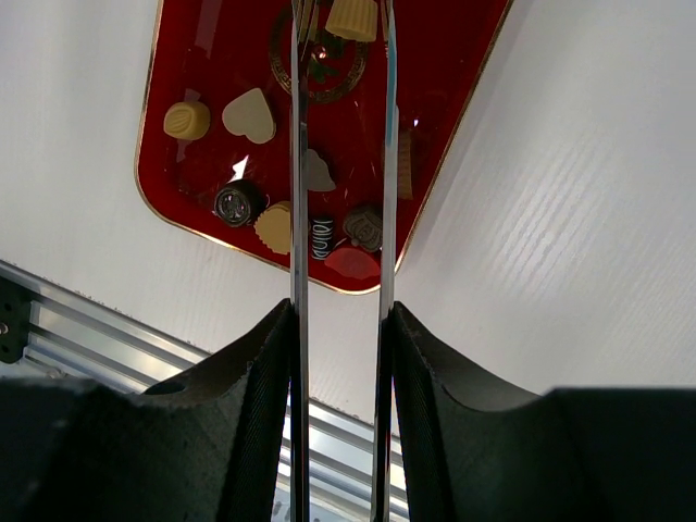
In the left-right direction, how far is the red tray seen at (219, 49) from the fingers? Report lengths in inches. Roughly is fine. left 3
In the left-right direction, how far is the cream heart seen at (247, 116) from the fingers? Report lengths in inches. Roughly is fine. left 2
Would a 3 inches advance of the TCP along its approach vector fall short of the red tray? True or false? True
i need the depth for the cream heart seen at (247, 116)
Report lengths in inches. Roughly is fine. 9
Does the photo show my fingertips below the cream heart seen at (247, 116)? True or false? True
